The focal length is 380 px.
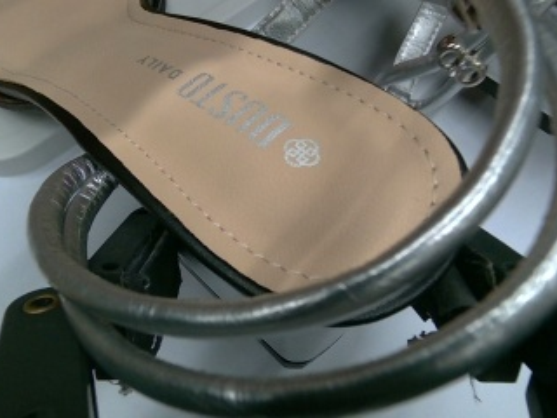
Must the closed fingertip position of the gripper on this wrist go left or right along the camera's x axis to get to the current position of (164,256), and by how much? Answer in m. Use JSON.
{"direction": "left", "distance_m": 0.030}

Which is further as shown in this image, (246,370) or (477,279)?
(246,370)

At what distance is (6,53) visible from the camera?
0.106 meters

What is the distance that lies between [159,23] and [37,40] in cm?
3.8

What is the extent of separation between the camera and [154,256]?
0.261 feet

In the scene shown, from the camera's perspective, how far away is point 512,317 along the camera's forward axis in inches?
2.05

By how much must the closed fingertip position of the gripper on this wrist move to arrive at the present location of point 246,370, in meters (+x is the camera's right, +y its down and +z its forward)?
(-0.015, 0.044, 0.005)

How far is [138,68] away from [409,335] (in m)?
0.119

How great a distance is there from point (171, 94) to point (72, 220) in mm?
37

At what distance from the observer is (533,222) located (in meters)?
0.161

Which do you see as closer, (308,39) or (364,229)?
(364,229)

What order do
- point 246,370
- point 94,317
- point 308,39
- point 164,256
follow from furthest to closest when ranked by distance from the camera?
1. point 308,39
2. point 246,370
3. point 164,256
4. point 94,317

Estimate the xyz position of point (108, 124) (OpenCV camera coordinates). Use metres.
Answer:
(-0.040, -0.020, 0.086)

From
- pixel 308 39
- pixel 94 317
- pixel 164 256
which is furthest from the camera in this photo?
pixel 308 39

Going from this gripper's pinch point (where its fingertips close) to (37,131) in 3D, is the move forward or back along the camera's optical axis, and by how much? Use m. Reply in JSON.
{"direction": "forward", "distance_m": 0.021}

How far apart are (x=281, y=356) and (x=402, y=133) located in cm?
7.7

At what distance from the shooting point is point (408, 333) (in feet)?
0.433

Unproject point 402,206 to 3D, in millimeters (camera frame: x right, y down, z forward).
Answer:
(23, 0, 71)

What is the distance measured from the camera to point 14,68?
10.3 centimetres

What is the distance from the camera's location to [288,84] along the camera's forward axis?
87 mm

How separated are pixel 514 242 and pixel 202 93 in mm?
136

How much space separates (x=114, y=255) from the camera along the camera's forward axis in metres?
0.075

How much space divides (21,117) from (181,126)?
93mm

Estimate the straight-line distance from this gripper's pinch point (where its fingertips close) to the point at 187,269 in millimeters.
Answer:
37

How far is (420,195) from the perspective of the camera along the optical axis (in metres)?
0.071

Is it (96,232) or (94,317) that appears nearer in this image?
(94,317)

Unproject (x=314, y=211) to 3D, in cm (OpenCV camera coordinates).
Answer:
(0.7, 0.1, 7.2)
